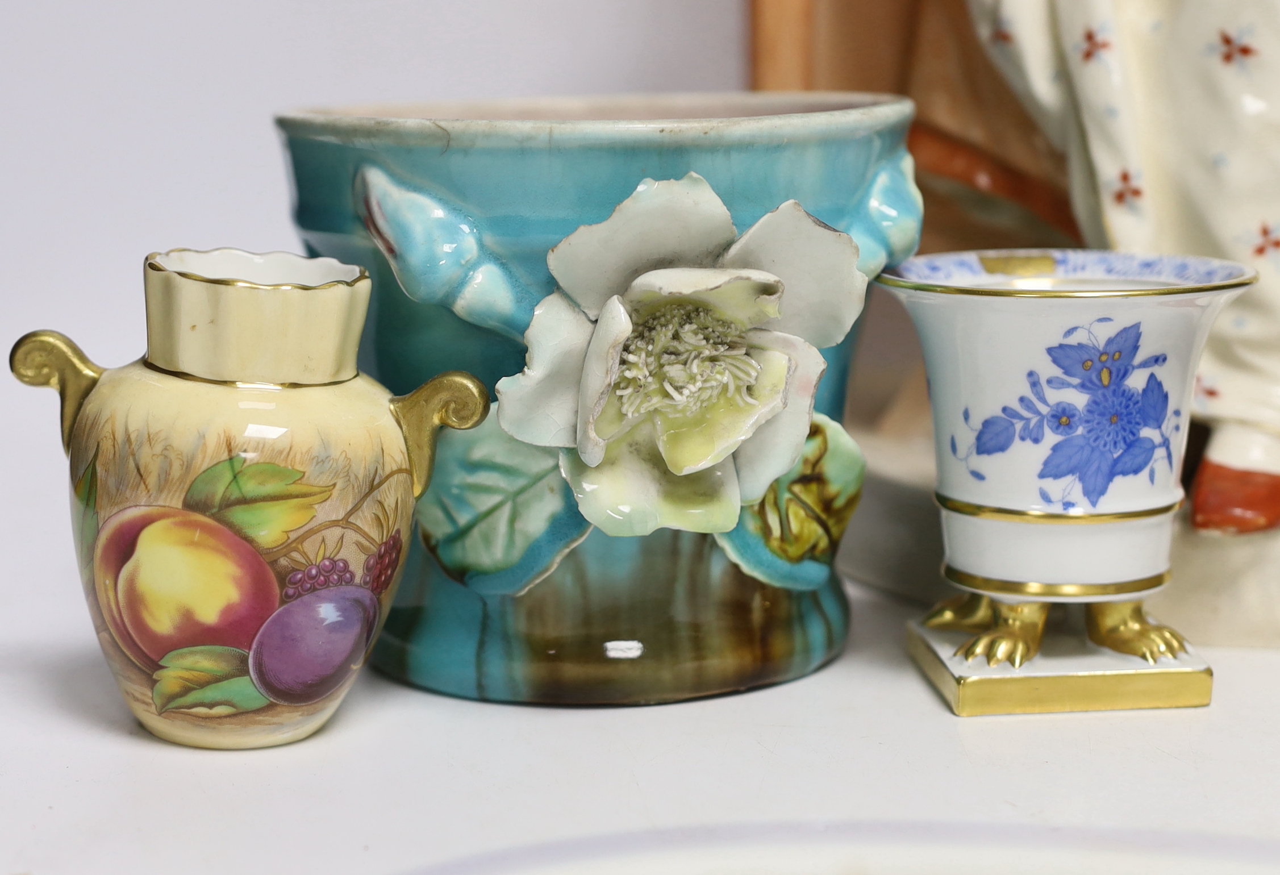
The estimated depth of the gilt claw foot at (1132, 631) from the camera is 0.493 m.
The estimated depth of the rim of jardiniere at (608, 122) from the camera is 0.451 m.
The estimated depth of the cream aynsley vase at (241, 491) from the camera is 0.436 m.
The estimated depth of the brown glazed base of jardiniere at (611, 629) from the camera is 0.483 m.
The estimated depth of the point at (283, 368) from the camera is 0.445 m.
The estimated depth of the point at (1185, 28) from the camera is 0.531 m.
